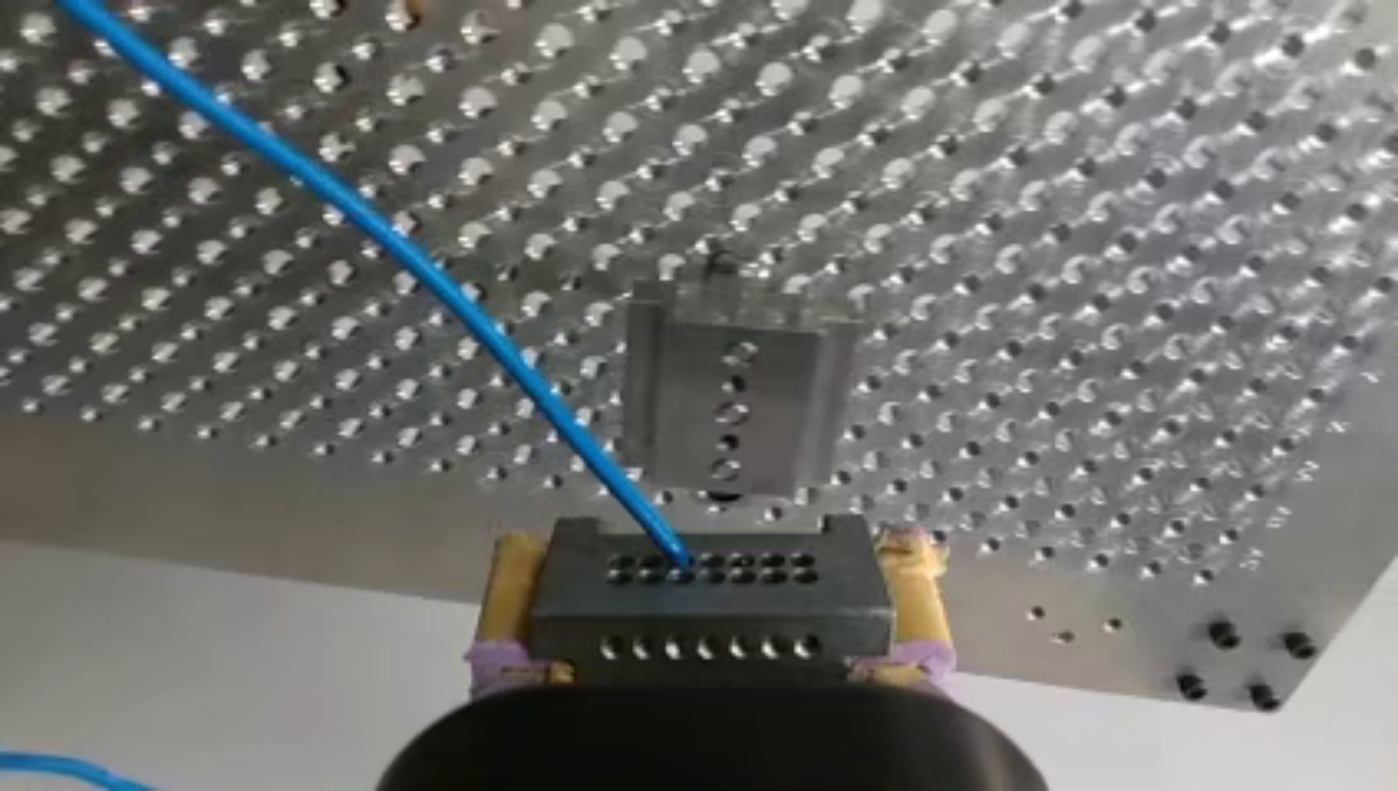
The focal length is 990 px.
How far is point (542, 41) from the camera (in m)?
0.27
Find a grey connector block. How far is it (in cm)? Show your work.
Position in the image: (740, 351)
Opposite edges: (628, 380), (848, 391)
Apparent size = √((848 − 628)² + (391 − 380)²) = 220 px
True size ≈ 4.4 cm
Distance = focal length × true size ÷ apparent size = 990 × 4.4 ÷ 220 = 19.8 cm
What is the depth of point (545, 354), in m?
0.32
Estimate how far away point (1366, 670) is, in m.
0.40
